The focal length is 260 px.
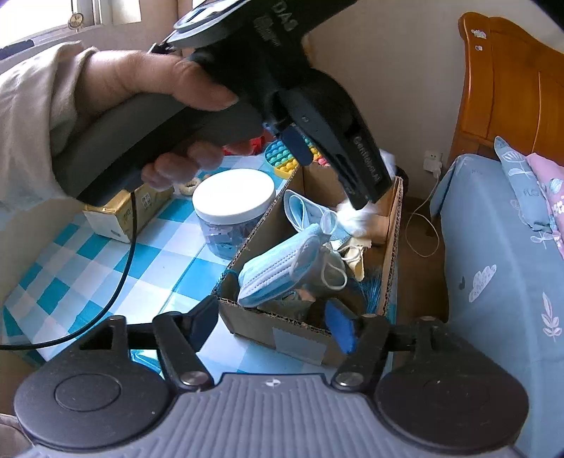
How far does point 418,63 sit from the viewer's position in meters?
0.782

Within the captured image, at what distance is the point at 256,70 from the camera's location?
99 mm

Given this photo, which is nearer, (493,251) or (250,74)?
(250,74)

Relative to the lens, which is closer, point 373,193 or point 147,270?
point 373,193

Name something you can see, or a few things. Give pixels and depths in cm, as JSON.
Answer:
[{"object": "cloth", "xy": [356, 218], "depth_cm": 28.8}]

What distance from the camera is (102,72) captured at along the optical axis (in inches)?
3.29

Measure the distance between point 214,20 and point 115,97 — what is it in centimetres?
6.0

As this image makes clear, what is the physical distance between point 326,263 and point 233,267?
0.078 meters

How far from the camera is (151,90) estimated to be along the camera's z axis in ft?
0.314

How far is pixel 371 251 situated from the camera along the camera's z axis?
1.004 feet

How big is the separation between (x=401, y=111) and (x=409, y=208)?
1.555 ft

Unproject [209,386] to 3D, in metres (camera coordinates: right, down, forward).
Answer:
(-0.016, 0.035, 0.055)

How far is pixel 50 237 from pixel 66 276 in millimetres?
146

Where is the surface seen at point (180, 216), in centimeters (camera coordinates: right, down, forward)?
(-14.7, -4.0, 39.5)

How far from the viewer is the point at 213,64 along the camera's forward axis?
0.325 ft

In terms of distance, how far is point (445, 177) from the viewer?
34.89 inches

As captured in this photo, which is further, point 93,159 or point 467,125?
point 467,125

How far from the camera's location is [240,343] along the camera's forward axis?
0.783 feet
